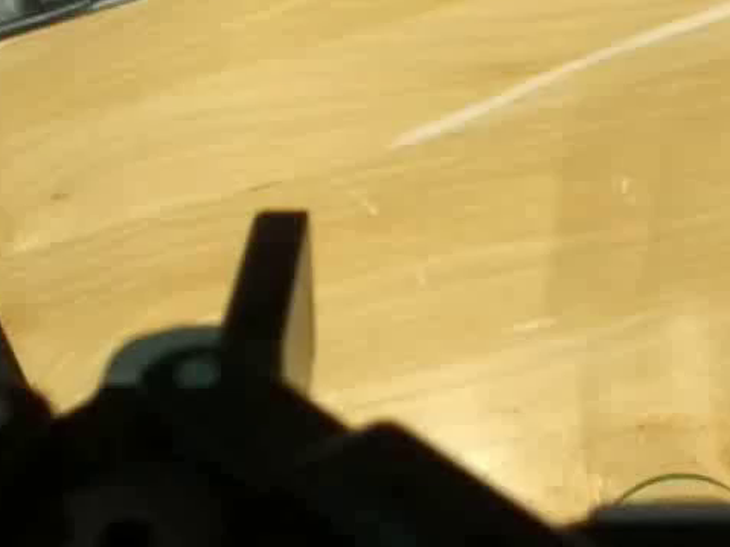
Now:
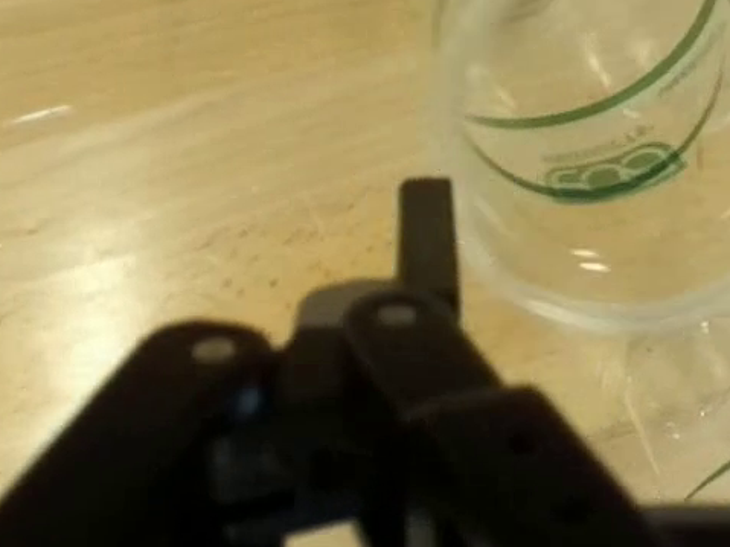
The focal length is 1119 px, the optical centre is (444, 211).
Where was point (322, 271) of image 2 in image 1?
[729, 455]
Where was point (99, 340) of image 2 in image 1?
[557, 497]
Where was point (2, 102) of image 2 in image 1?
[508, 316]
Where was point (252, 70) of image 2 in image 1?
[684, 297]
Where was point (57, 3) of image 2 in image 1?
[551, 248]
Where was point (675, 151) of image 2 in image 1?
out of view
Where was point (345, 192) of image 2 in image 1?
out of view
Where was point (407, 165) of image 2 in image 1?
out of view
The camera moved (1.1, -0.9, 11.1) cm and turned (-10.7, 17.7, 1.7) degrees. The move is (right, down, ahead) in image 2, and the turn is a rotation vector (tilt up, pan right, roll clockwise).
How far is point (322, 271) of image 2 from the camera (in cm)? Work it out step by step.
Same point in image 1: (729, 455)
Lens distortion: small
With the camera's turn undone = (729, 455) rotated by (10.7, -17.7, -1.7) degrees = (378, 234)
Parallax in x = 378 - 322 = 56 px
Pixels from centre = 378 - 444 = -66 px
Depth = (focal length * move right - pixels from centre * move ahead) / parallax = (1119 * 1.1 - (-66) * 11.1) / 56 = (1230.9 - (-732.6)) / 56 = 1963.5 / 56 = 35.1 cm
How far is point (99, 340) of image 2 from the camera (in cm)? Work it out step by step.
Same point in image 1: (557, 497)
Lens distortion: small
With the camera's turn undone = (557, 497) rotated by (10.7, -17.7, -1.7) degrees = (214, 285)
Parallax in x = 214 - 99 = 115 px
Pixels from centre = 214 - 444 = -230 px
Depth = (focal length * move right - pixels from centre * move ahead) / parallax = (1119 * 1.1 - (-230) * 11.1) / 115 = (1230.9 - (-2553)) / 115 = 3783.9 / 115 = 32.9 cm
